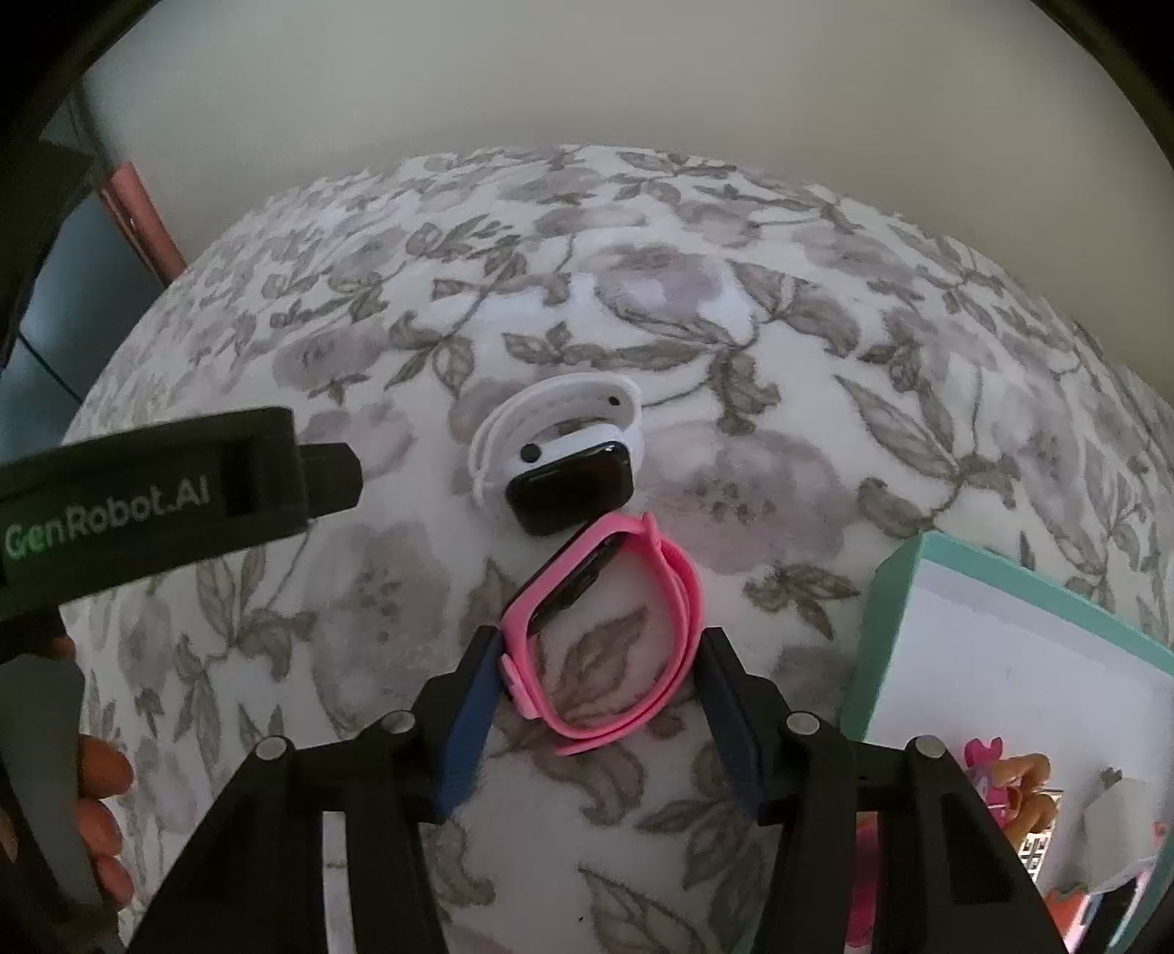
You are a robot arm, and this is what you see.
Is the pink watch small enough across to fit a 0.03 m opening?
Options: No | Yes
No
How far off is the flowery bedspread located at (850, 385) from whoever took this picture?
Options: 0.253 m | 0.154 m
0.154 m
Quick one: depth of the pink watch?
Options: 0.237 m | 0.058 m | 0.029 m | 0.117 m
0.117 m
